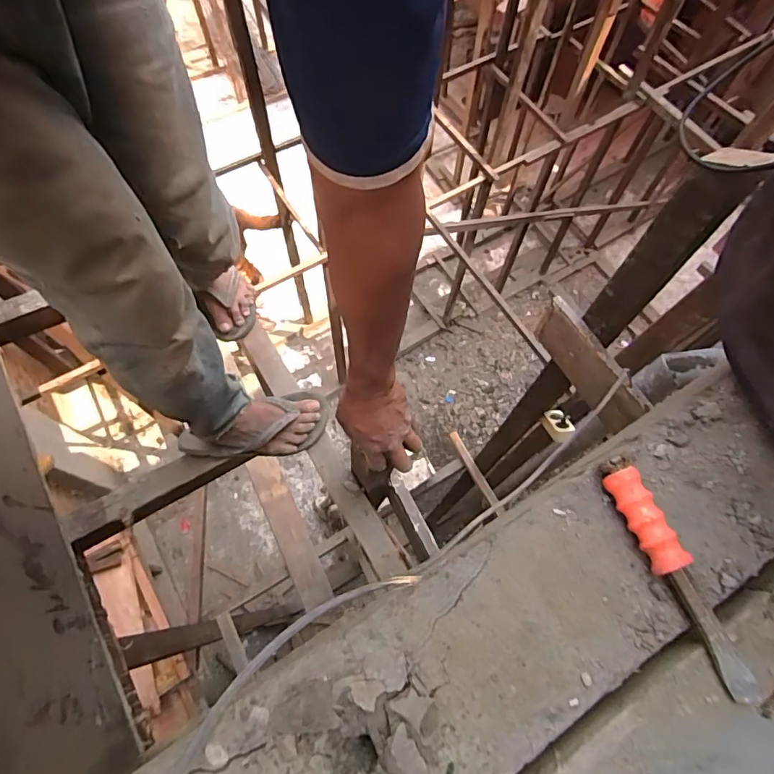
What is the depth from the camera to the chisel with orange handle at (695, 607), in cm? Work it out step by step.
Opposite edges: (608, 462), (759, 704)
Actual size across the view ~ 24.1 cm
Size in pixels = sqrt((759 - 608)**2 + (704 - 462)**2) = 285 px
Focal length ~ 480 px
Distance = focal length * actual size / size in pixels = 480 * 24.1 / 285 = 40.6 cm
